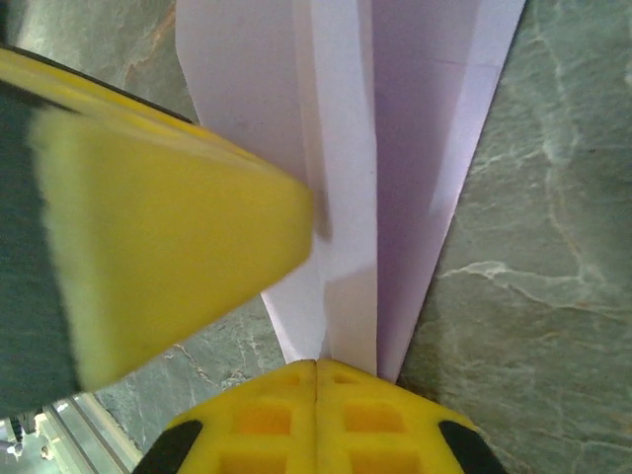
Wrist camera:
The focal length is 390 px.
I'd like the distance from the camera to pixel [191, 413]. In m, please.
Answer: 0.067
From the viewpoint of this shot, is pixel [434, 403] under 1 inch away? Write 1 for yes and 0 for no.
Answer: 0
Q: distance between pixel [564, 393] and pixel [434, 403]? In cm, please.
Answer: 2.1
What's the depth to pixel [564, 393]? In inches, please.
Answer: 2.4
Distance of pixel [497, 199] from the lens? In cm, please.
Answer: 6.4
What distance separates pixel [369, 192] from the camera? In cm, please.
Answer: 8.1
